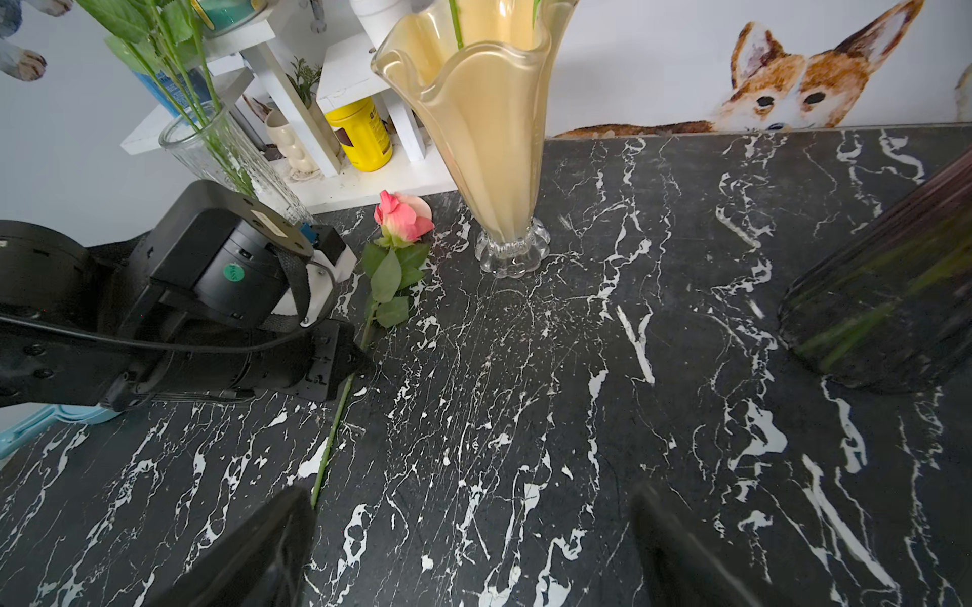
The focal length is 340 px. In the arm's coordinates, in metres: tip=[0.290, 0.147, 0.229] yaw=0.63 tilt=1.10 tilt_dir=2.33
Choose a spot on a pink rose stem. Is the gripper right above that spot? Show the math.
Pink rose stem: at (366, 334)
Spot straight below the gripper: (540, 543)
Gap right in the picture: about -0.187 m
Gap up in the picture: about 0.200 m
Picture right, in the arm's axes = (cos(yaw), sin(yaw)) = (cos(0.63), sin(0.63)) = (0.808, 0.589)
Picture up, in the arm's axes = (-sin(yaw), cos(yaw)) = (-0.589, 0.808)
Move = gap right * picture right + gap up * picture up = -0.187 * (0.808, 0.589) + 0.200 * (-0.589, 0.808) = (-0.269, 0.051) m
New position = tip + move = (0.290, 0.147) + (-0.269, 0.051) = (0.021, 0.198) m
Distance to move = sqrt((-0.269)^2 + 0.051^2) = 0.274 m
Lined up (within 0.02 m)? 0.274 >= 0.02, so no
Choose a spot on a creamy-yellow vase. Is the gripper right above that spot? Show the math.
Creamy-yellow vase: at (474, 89)
Spot straight below the gripper: (540, 543)
Gap right in the picture: about 0.000 m
Gap up in the picture: about 0.227 m
Picture right, in the arm's axes = (cos(yaw), sin(yaw)) = (cos(0.63), sin(0.63)) = (0.808, 0.589)
Picture up, in the arm's axes = (-sin(yaw), cos(yaw)) = (-0.589, 0.808)
Move = gap right * picture right + gap up * picture up = 0.000 * (0.808, 0.589) + 0.227 * (-0.589, 0.808) = (-0.134, 0.183) m
New position = tip + move = (0.290, 0.147) + (-0.134, 0.183) = (0.156, 0.330) m
Distance to move = sqrt((-0.134)^2 + 0.183^2) = 0.227 m
Lined up (within 0.02 m)? 0.227 >= 0.02, so no
